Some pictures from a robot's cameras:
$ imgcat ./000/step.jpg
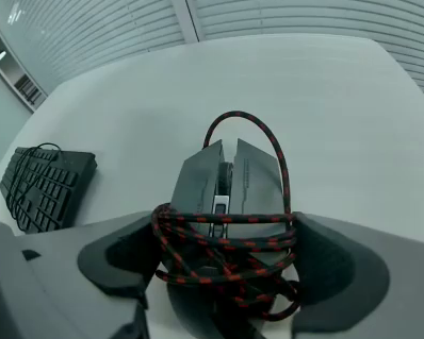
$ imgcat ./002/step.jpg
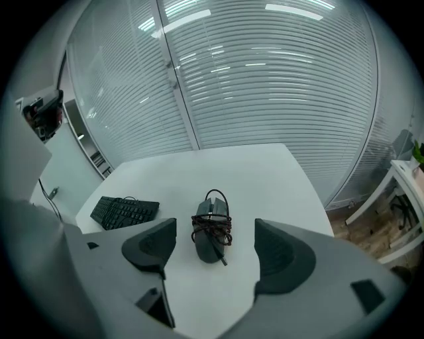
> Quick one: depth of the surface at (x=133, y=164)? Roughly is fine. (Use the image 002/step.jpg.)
24 in
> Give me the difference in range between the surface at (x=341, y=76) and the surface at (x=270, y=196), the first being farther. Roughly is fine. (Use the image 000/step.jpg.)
2 in
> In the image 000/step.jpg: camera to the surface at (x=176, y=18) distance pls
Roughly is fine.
10 in
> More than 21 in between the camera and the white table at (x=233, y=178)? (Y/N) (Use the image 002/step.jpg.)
N
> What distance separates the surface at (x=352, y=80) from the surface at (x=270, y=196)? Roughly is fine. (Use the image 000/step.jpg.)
8 in
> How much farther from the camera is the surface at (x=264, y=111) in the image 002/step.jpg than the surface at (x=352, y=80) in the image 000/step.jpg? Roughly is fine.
9 in
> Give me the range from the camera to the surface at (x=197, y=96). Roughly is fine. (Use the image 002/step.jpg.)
15 in
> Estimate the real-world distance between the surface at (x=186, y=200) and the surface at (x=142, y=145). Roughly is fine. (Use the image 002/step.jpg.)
22 in
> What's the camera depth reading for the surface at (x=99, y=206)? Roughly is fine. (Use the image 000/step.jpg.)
7 in
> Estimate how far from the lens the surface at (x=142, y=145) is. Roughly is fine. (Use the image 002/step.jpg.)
23 in
